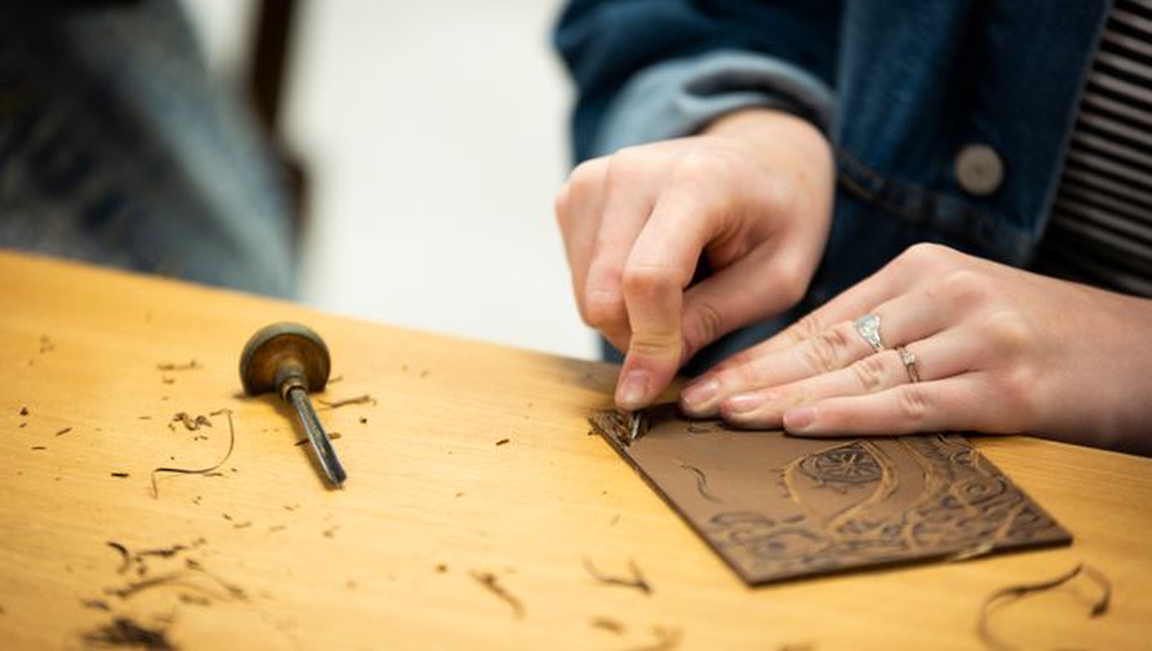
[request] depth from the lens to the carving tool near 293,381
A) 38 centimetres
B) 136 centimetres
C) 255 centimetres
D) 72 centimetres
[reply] D
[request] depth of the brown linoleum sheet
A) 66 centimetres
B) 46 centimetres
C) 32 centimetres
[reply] A
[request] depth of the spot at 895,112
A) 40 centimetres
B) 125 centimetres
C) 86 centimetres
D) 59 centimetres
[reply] C
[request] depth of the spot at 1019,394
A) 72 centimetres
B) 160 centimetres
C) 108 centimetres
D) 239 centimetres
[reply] A
